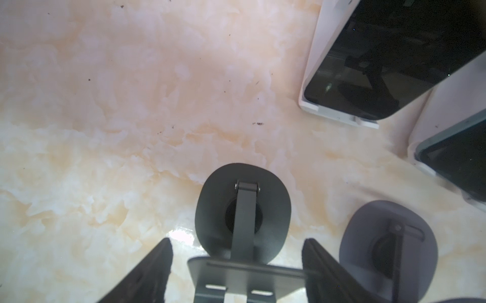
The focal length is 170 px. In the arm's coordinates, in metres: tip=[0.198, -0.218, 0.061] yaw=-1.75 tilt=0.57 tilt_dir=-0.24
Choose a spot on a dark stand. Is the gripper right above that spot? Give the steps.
Dark stand: pixel (218, 204)
Spot straight below the gripper: (232, 220)
Error right in the image ≈ -0.012 m
Error up in the image ≈ 0.014 m
Image right, in the arm's axes = (cos(yaw), sin(yaw)) = (cos(-1.75), sin(-1.75)) = (-0.178, -0.984)
Image up, in the arm's axes = (-sin(yaw), cos(yaw)) = (0.984, -0.178)
Move = error right · image right + error up · image up = -0.012 · (-0.178, -0.984) + 0.014 · (0.984, -0.178) = (0.016, 0.009) m
New position = tip + move = (0.198, -0.218) + (0.016, 0.009) = (0.214, -0.209) m
Distance to move = √(0.016² + 0.009²) = 0.018 m
Lined up (within 0.02 m)? 0.018 < 0.02, so yes
